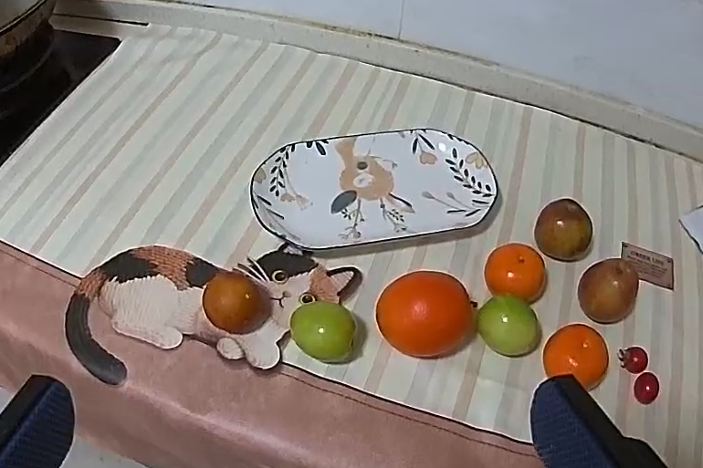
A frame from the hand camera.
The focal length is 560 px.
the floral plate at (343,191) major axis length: 0.280m.
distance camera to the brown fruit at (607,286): 0.491m.
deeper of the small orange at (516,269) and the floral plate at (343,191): The floral plate.
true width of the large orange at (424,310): 0.088m.
